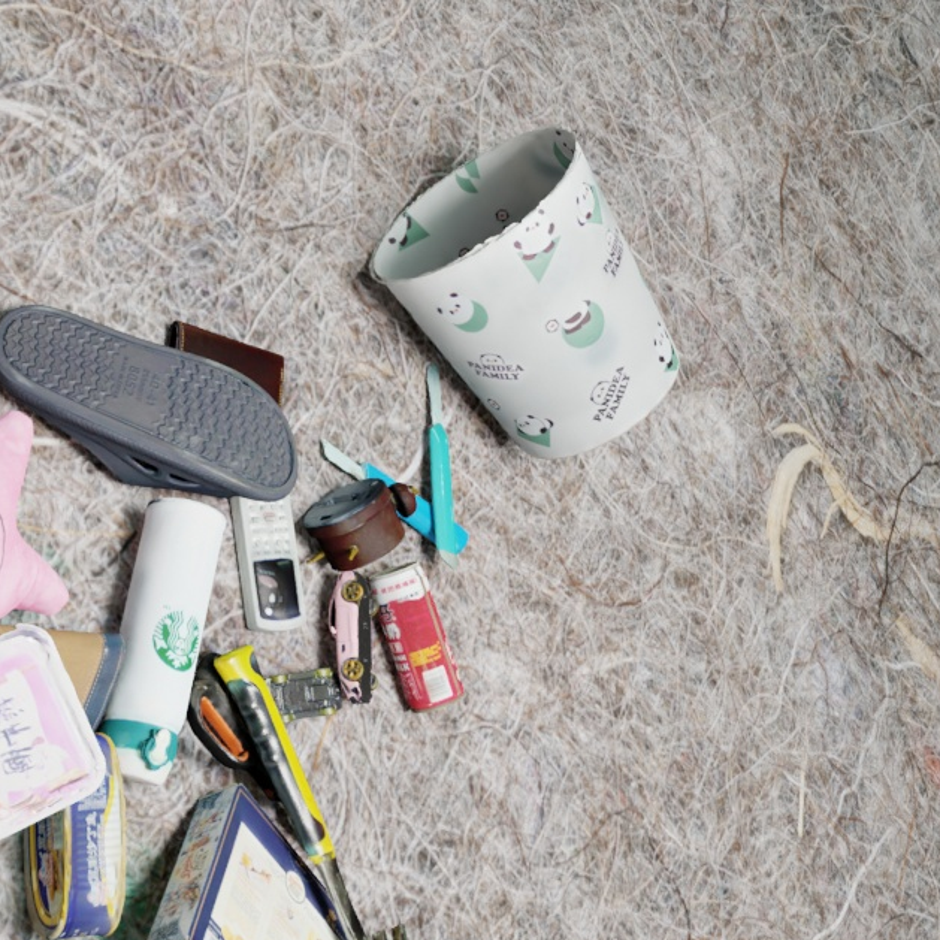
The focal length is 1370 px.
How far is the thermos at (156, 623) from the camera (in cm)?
108.0
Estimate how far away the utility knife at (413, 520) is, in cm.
130.7
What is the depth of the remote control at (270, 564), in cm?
119.8
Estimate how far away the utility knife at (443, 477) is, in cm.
134.4
